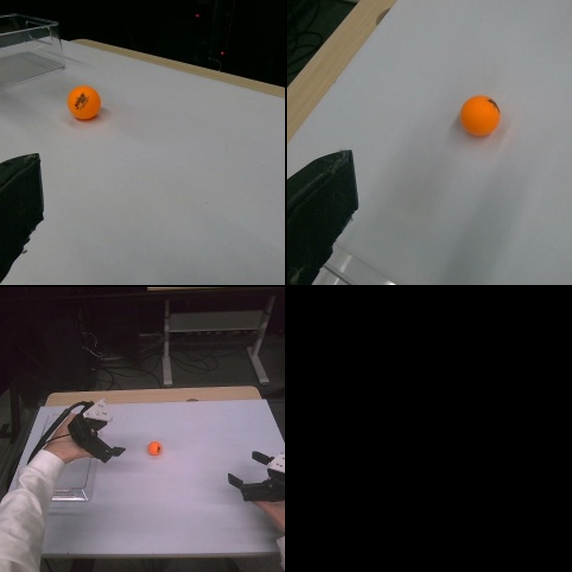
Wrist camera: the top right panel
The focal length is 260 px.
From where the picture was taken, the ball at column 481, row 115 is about 24.9 centimeters away.
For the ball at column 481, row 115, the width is 4.0 centimeters.
